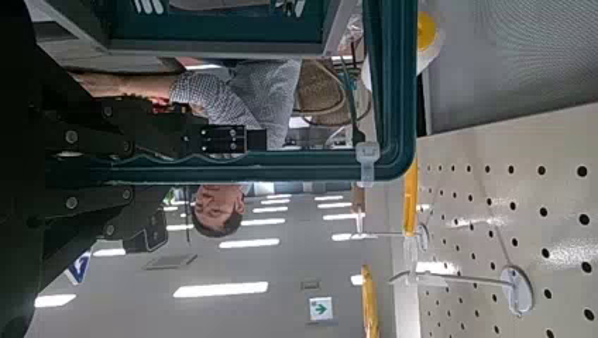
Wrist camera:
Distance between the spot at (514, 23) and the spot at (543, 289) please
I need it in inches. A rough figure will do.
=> roughly 9 in
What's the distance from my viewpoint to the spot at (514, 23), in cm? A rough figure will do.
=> It's about 27 cm away.
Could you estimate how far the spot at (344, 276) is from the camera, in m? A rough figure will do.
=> 3.18 m, roughly.
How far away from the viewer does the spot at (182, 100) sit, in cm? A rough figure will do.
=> Roughly 90 cm from the viewpoint.
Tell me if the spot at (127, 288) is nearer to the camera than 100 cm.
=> No
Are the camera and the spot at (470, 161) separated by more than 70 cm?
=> No
